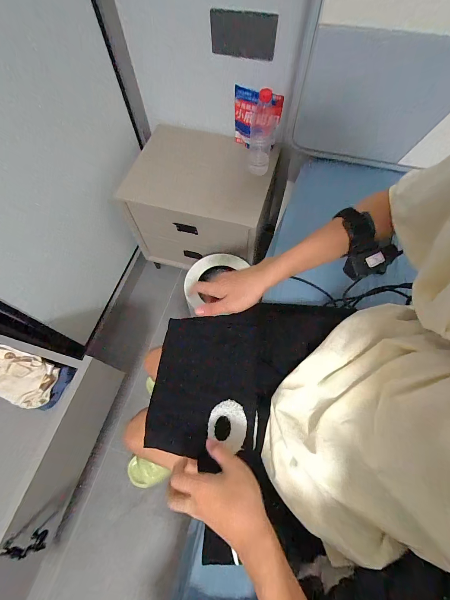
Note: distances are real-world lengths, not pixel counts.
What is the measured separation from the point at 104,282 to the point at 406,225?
1.032m

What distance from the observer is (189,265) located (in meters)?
1.153

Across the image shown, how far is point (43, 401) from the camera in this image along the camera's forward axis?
647 millimetres

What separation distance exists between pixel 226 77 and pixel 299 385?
866mm

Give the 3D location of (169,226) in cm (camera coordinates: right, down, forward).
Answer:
(-19.2, -25.4, 93.5)

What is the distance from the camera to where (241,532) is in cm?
28.4

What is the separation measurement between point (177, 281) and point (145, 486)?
79.6 cm

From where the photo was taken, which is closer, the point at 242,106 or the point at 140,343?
the point at 242,106

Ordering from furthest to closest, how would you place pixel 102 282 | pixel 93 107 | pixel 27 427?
1. pixel 102 282
2. pixel 93 107
3. pixel 27 427

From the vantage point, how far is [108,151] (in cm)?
101.4

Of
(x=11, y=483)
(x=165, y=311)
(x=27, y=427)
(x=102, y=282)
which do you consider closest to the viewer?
(x=11, y=483)

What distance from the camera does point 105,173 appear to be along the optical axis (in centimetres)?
108.0

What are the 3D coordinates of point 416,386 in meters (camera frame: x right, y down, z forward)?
(0.234, 0.106, 0.329)

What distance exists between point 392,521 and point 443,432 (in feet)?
0.440

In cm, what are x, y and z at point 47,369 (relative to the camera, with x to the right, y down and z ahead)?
(-43.3, 17.0, 65.7)

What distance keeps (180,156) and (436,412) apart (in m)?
1.088

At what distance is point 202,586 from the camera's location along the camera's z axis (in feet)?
1.399

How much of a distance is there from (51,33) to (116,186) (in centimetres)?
46.4

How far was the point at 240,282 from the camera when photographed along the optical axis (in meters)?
0.412

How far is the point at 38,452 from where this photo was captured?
0.725 m

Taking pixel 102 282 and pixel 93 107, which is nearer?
pixel 93 107

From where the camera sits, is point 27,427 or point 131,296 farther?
point 131,296

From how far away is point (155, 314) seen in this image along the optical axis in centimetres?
119.1
